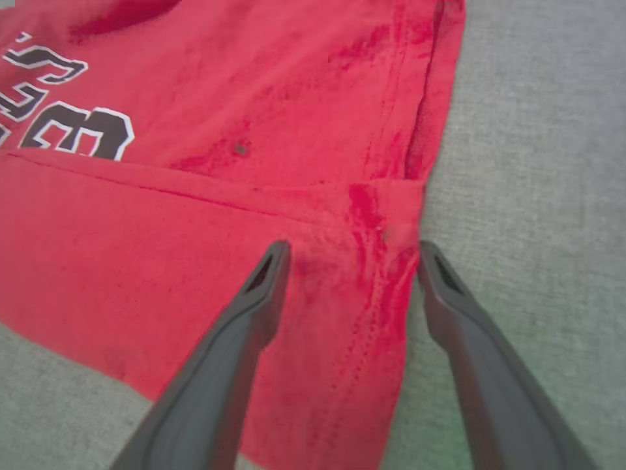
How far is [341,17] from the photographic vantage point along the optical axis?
16.3 cm

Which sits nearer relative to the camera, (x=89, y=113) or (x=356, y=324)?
(x=356, y=324)

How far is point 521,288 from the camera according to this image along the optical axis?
0.324 feet

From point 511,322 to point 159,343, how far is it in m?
0.126

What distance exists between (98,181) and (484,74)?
189mm

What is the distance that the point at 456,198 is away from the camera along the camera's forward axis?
0.116 m

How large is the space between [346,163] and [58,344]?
14.1 centimetres

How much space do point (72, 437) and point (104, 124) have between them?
0.147 m

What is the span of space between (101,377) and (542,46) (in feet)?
0.784

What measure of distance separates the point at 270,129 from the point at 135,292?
9.0cm

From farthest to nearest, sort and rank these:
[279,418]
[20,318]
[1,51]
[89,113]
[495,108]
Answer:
[1,51]
[89,113]
[20,318]
[495,108]
[279,418]

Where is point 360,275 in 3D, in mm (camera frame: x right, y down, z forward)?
(17, 14, 111)

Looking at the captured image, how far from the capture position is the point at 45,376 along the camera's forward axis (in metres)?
0.136

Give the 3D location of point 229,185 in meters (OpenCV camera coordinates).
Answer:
(-0.036, -0.022, 0.141)

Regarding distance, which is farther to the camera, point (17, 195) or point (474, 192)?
point (17, 195)

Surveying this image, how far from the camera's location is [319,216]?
12.4cm

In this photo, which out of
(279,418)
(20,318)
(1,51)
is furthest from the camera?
(1,51)

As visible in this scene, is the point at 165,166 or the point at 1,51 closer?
the point at 165,166

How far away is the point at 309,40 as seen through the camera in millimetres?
164

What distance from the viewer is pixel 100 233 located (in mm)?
150

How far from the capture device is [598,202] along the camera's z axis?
0.102 metres

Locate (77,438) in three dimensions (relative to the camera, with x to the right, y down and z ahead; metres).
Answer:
(-0.088, 0.076, 0.124)

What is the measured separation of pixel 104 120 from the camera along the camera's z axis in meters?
0.181
